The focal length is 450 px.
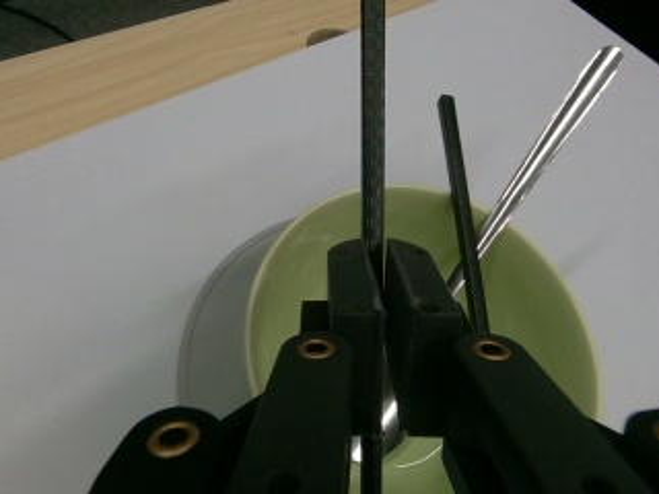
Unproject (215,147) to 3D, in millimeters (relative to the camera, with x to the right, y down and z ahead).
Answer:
(-65, -57, 256)

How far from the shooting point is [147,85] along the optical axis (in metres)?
0.30

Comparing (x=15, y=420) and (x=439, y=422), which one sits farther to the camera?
(x=15, y=420)

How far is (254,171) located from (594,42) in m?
0.33

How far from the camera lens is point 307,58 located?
1.007 ft

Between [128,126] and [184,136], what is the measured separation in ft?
0.10

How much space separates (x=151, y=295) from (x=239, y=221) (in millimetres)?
57

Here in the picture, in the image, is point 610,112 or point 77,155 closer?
point 77,155

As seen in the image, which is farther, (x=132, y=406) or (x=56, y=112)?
(x=56, y=112)

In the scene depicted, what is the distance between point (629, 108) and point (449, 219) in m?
0.27

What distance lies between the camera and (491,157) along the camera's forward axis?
0.29 meters

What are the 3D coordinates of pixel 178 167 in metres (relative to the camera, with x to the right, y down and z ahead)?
(-0.083, -0.043, 0.245)

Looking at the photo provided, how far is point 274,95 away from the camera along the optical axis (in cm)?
28.5

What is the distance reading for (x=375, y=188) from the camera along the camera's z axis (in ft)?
0.34

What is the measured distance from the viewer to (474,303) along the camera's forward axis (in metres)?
0.15

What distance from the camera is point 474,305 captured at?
14.6 cm

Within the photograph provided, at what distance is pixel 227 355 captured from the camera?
0.20 m

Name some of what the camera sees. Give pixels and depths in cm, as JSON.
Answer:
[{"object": "green bowl", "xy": [526, 299], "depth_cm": 17.9}, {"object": "metal spoon handle", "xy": [557, 118], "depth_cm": 16.9}]
